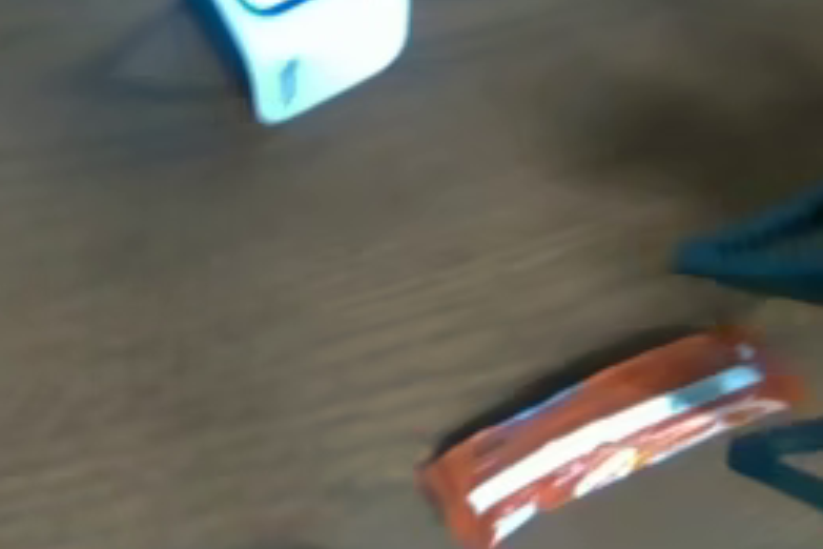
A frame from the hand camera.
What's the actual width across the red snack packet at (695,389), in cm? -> 4.3 cm
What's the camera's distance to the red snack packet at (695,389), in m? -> 0.472 m
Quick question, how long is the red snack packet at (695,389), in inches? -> 6.9 in
